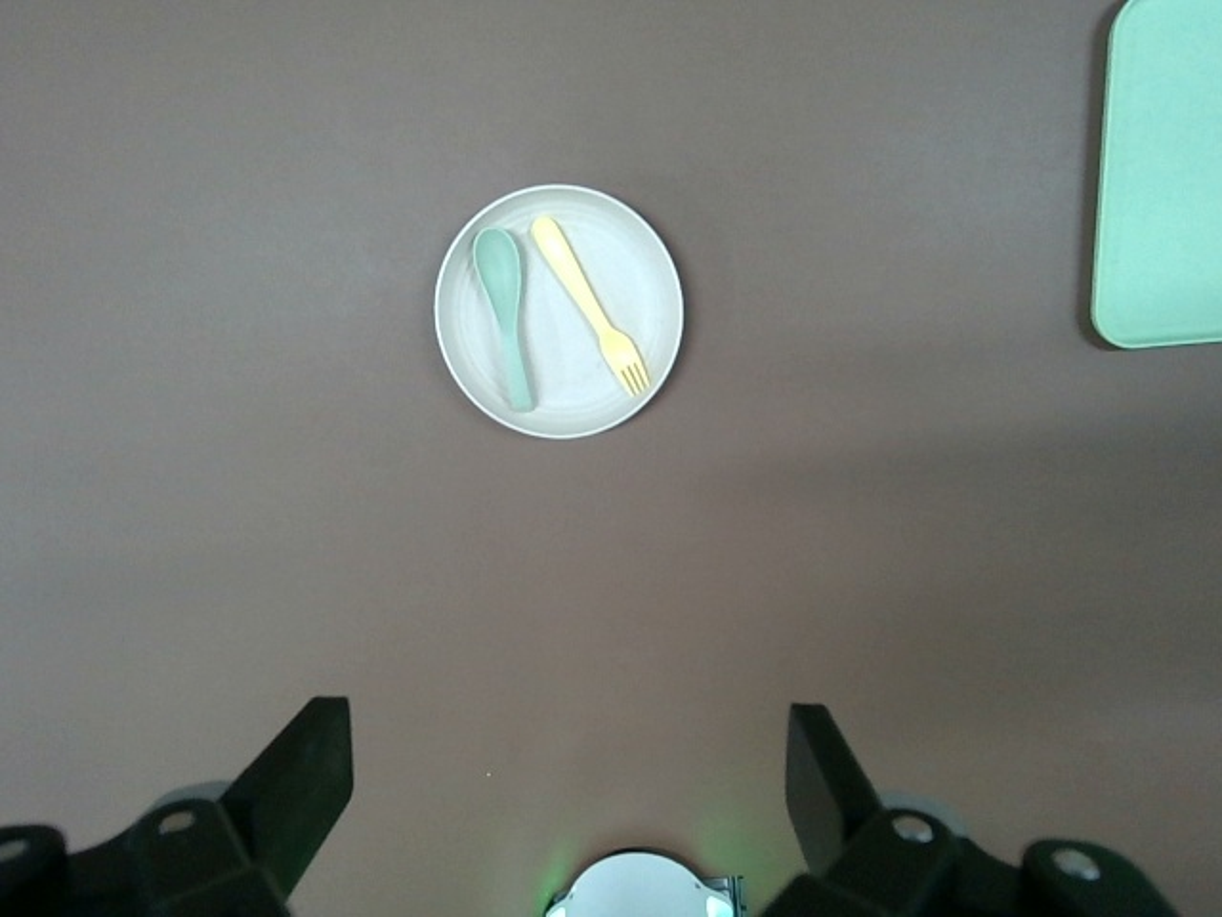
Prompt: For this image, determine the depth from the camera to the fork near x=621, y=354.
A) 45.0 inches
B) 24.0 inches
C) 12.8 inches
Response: B

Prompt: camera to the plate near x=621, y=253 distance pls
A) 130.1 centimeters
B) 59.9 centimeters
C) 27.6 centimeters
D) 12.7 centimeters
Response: B

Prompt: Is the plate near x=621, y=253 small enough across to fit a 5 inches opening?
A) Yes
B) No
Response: B

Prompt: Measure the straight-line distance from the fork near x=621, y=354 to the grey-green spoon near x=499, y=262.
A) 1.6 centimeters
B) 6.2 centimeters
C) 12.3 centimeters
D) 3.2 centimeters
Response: C

